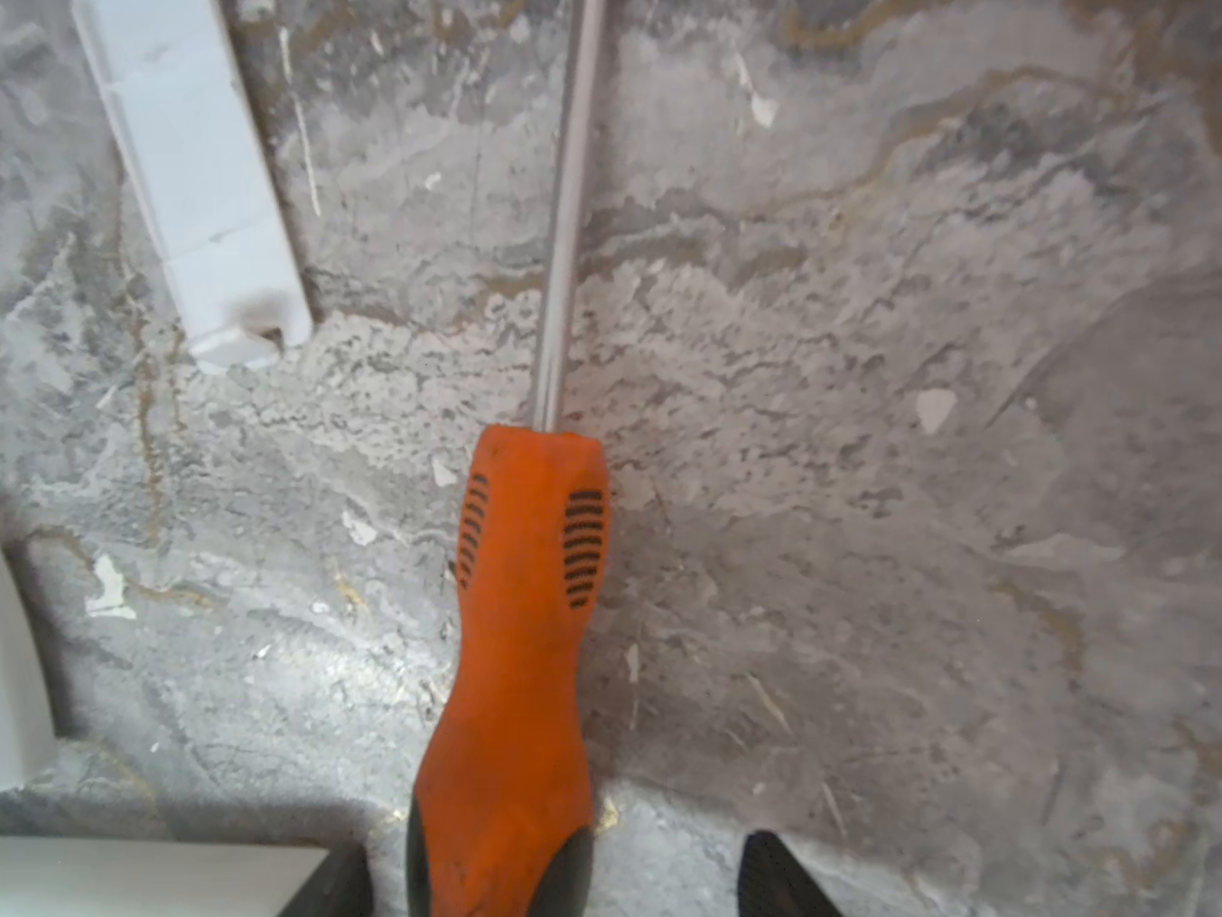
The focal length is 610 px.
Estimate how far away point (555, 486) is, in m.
0.082
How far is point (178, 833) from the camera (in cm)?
13.6
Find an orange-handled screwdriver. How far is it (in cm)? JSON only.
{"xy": [500, 824], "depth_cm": 8.9}
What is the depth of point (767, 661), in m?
0.101
